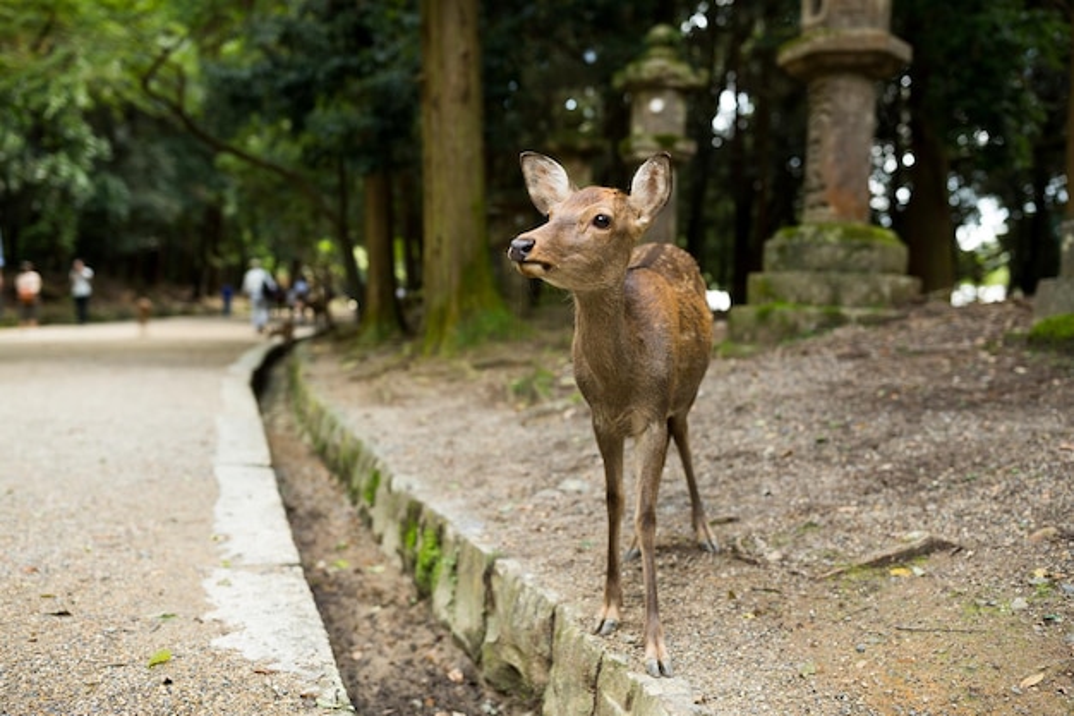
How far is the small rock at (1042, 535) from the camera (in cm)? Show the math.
Edges: (1028, 537), (1060, 532)
Physical size ≈ 13.0 cm
Size in the image = √((1060 − 1028)² + (537 − 532)²) = 32 px
Focal length ≈ 880 px
Distance from the camera = focal length × physical size ÷ size in the image = 880 × 13.0 ÷ 32 = 357.5 cm
